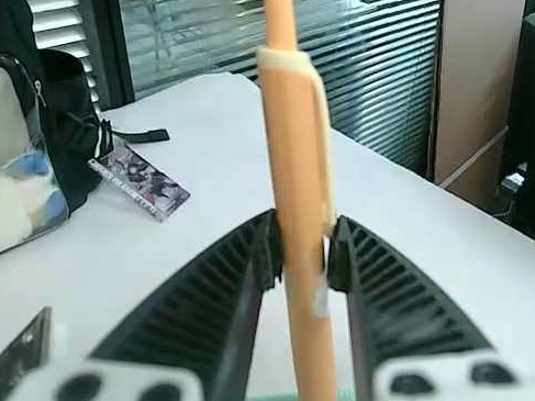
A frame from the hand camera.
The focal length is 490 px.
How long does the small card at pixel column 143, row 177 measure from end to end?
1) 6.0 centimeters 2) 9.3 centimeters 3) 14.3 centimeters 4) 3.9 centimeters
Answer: 2
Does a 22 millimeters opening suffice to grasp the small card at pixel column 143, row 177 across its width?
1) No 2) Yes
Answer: 1
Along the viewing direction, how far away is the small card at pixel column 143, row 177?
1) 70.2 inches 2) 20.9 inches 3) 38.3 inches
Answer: 2
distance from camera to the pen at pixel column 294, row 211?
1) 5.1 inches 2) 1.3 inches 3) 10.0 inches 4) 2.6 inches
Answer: 1
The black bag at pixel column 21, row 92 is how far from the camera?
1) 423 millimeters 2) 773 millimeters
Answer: 1
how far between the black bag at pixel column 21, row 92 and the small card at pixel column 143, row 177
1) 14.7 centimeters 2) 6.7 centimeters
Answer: 1
